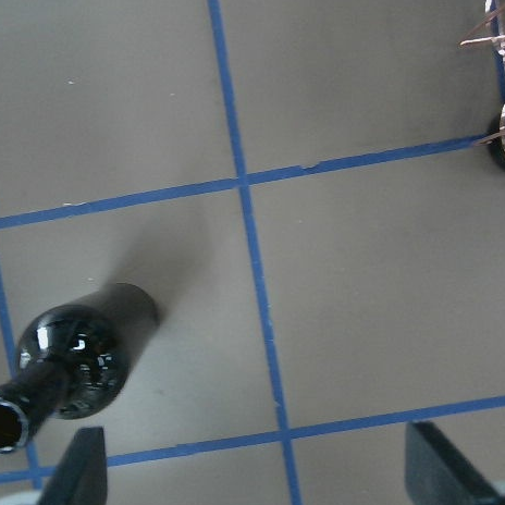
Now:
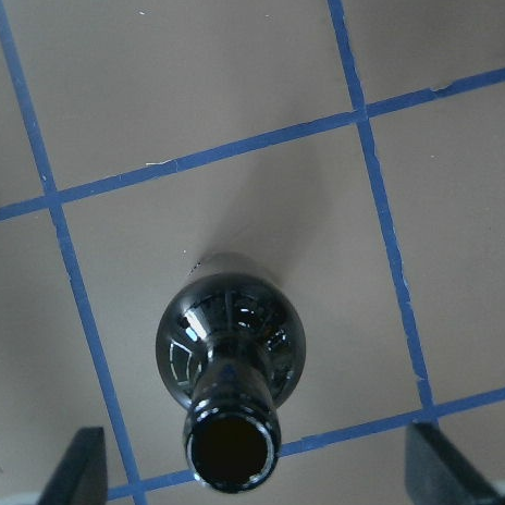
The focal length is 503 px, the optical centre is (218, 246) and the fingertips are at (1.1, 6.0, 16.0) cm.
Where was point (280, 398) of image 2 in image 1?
[105, 401]
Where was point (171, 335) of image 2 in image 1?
[23, 346]
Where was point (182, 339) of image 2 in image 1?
[30, 349]
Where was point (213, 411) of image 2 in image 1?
out of view
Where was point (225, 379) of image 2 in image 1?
[20, 379]
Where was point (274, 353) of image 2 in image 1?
[105, 367]
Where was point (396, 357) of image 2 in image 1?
[259, 385]
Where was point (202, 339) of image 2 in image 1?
[42, 351]
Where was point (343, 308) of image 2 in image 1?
[217, 339]
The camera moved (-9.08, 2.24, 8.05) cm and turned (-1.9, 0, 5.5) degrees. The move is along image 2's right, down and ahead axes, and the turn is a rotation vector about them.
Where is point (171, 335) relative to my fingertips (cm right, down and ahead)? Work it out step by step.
Match in image 1: (23, 346)
Lens distortion: small
With the camera's turn undone = (23, 346) rotated by (1.9, 0, -5.5) degrees = (34, 347)
Shift in x = 34 - 171 = -137 px
Pixels from centre = 34 - 218 = -184 px
Depth = (focal length * move right - pixels from centre * move ahead) / shift = (503 * (-9.08) - (-184) * 8.05) / (-137) = (-4567.24 - (-1481.2)) / (-137) = -3086.04 / (-137) = 22.5 cm
Right of the camera = (x - centre x) * depth / focal length = (171 - 218) * 22.5 / 503 = -2.1 cm
Down from the camera = (y - centre y) * depth / focal length = (335 - 246) * 22.5 / 503 = 4.0 cm
From the fingertips = (right, down, depth) - fingertips = (-2.1, 4.0, 22.5) - (1.1, 6.0, 16.0) = (-3.2, -2.0, 6.5) cm
Between the fingers? no
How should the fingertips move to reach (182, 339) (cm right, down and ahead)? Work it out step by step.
Match in image 1: (30, 349)
Lens distortion: small
With the camera's turn undone = (30, 349) rotated by (1.9, 0, -5.5) degrees = (41, 349)
Shift in x = 41 - 182 = -141 px
Pixels from centre = 41 - 218 = -177 px
Depth = (focal length * move right - pixels from centre * move ahead) / shift = (503 * (-9.08) - (-177) * 8.05) / (-141) = (-4567.24 - (-1424.85)) / (-141) = -3142.39 / (-141) = 22.3 cm
Right of the camera = (x - centre x) * depth / focal length = (182 - 218) * 22.3 / 503 = -1.6 cm
Down from the camera = (y - centre y) * depth / focal length = (339 - 246) * 22.3 / 503 = 4.1 cm
From the fingertips = (right, down, depth) - fingertips = (-1.6, 4.1, 22.3) - (1.1, 6.0, 16.0) = (-2.7, -1.9, 6.3) cm
Between the fingers? no
